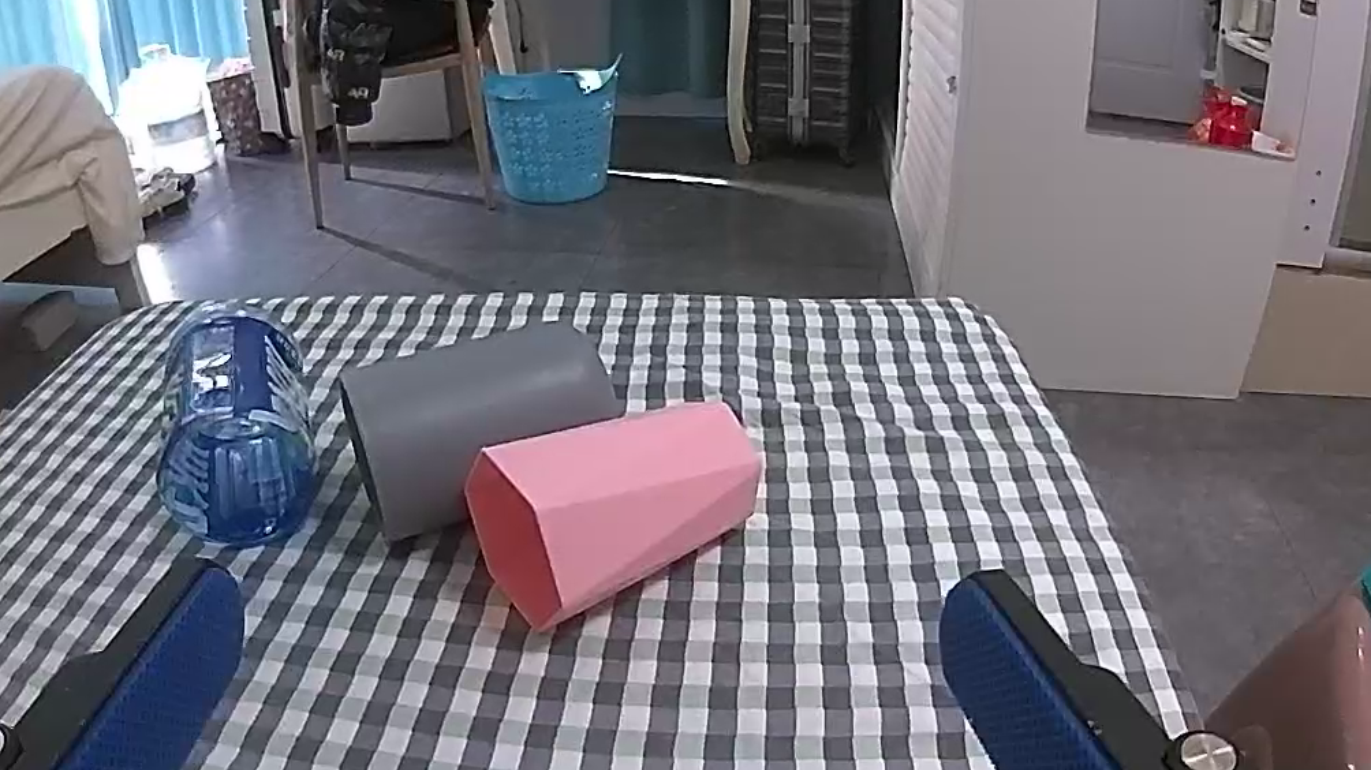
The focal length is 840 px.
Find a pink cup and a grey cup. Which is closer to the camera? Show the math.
Pink cup: at (617, 509), depth: about 27.5 cm
Grey cup: at (481, 428), depth: about 31.4 cm
Depths: 27.5 < 31.4
Closer to the camera: pink cup
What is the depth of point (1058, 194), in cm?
110.4
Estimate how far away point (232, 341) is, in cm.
35.9
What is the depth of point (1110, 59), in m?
1.00
